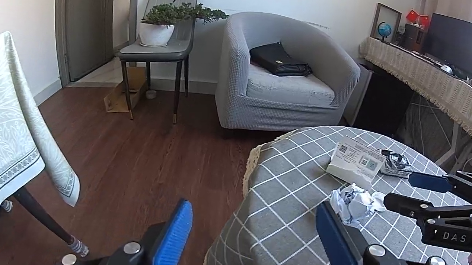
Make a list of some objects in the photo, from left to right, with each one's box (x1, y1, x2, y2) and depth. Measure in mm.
cardboard box: [104, 67, 147, 113], 1383 mm
potted green plant: [139, 0, 228, 47], 1087 mm
gray chair: [216, 12, 360, 131], 1062 mm
black leather bag: [250, 42, 312, 77], 1275 mm
white paper box: [326, 137, 386, 190], 327 mm
crumpled white paper: [330, 184, 387, 228], 245 mm
blue globe: [377, 22, 392, 38], 1358 mm
crumpled black plastic wrapper: [380, 149, 414, 178], 351 mm

